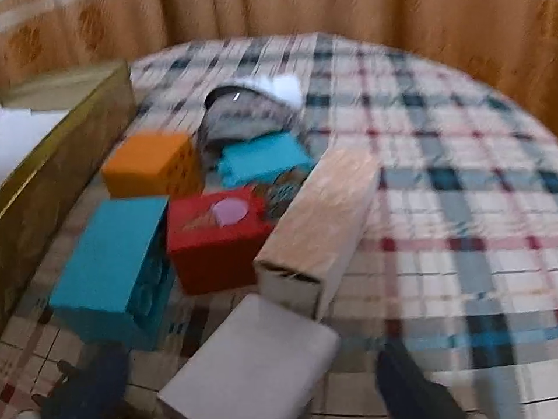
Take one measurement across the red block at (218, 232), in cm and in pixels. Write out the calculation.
Physical size ≈ 4.3 cm
Edges: (212, 194), (229, 289)
Apparent size = √((229 − 212)² + (289 − 194)²) = 97 px
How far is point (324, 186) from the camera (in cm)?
13.8
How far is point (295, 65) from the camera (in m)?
0.34
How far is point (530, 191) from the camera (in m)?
0.17
